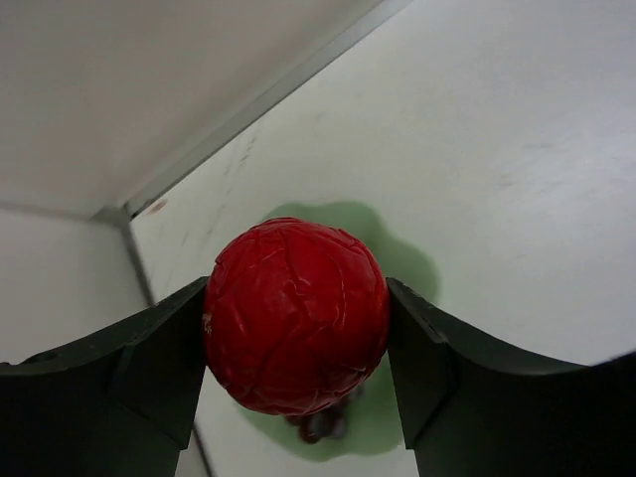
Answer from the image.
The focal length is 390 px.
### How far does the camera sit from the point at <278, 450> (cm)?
41.2 cm.

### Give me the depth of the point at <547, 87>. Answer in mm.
331 mm.

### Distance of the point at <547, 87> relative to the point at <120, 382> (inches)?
15.2 in.

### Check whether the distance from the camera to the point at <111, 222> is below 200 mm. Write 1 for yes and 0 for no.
0

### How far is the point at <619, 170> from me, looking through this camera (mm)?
306 mm.

